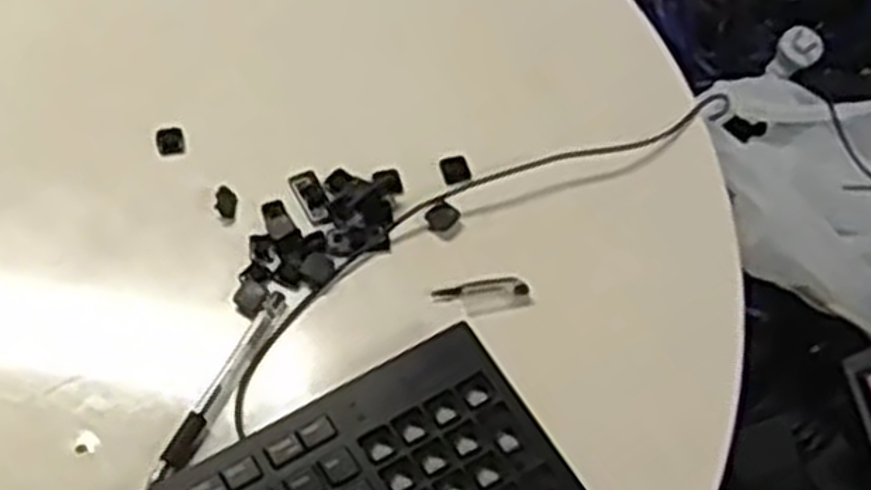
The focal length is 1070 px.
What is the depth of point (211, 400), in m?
0.545
